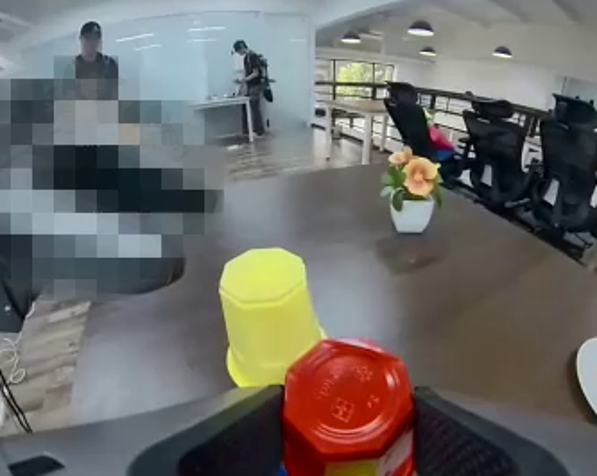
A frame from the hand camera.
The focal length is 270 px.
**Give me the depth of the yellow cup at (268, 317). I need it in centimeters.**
13.8 cm.

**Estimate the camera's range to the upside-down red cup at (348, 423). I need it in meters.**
0.075 m.

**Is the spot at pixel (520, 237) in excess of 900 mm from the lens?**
No.

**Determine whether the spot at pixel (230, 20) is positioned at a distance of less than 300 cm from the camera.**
No.

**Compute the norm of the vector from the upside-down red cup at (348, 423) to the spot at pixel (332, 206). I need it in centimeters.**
52.7 cm.

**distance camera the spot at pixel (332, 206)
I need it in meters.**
0.582 m.

